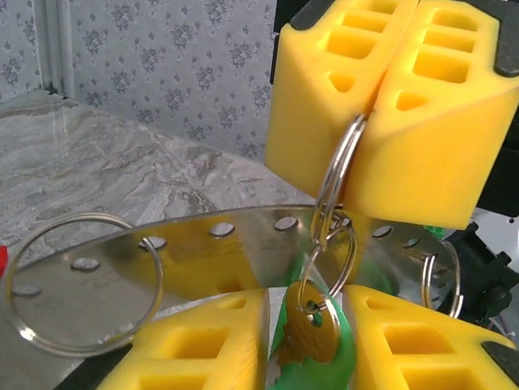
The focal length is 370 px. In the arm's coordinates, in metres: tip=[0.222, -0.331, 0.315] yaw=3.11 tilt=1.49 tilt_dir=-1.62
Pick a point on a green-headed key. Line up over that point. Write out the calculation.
Green-headed key: pixel (306, 327)
Spot straight below the gripper: (305, 307)
Offset right in the image ~ -0.002 m
Offset up in the image ~ -0.011 m
Image right, in the arm's axes = (cos(yaw), sin(yaw)) = (cos(3.11), sin(3.11)) = (-1.000, 0.032)
Image up, in the arm's axes = (-sin(yaw), cos(yaw)) = (-0.032, -1.000)
Move = offset right * image right + offset up * image up = -0.002 * (-1.000, 0.032) + (-0.011) * (-0.032, -1.000) = (0.002, 0.011) m
New position = tip + move = (0.222, -0.331) + (0.002, 0.011) = (0.224, -0.320) m
Distance to move = sqrt(0.002**2 + 0.011**2) = 0.011 m
Lined up already (within 0.02 m)? 0.011 < 0.02, so yes
